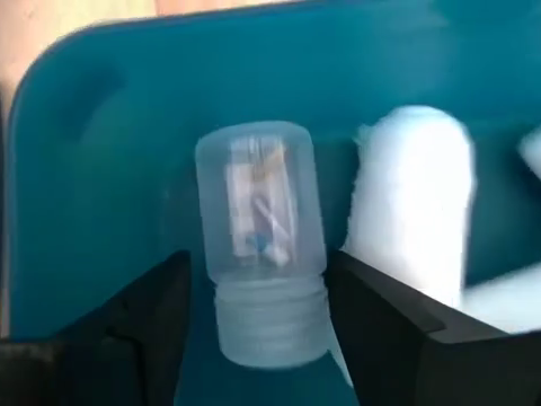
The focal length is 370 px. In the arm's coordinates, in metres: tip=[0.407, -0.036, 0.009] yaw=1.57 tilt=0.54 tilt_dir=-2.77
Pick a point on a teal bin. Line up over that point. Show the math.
Teal bin: pixel (136, 85)
Spot straight below the gripper: (255, 270)
Offset right in the image ≈ -0.024 m
Offset up in the image ≈ 0.045 m
Image right, in the arm's axes = (cos(yaw), sin(yaw)) = (cos(1.57), sin(1.57)) = (0.001, 1.000)
Image up, in the arm's axes = (-sin(yaw), cos(yaw)) = (-1.000, 0.001)
Move = offset right · image right + offset up · image up = -0.024 · (0.001, 1.000) + 0.045 · (-1.000, 0.001) = (-0.045, -0.024) m
Goal = tip + move = (0.407, -0.036) + (-0.045, -0.024) = (0.362, -0.060) m
Length of the move = √((-0.045)² + (-0.024)²) = 0.051 m
Lined up already (within 0.02 m)? 0.051 ≥ 0.02, so no
